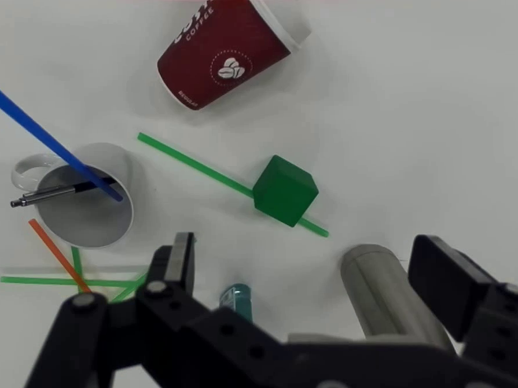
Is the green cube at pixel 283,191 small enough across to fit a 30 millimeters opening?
No
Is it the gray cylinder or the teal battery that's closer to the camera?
gray cylinder
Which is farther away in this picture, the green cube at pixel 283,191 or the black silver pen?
green cube
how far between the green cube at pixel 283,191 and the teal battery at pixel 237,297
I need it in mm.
165
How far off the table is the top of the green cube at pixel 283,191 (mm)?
50
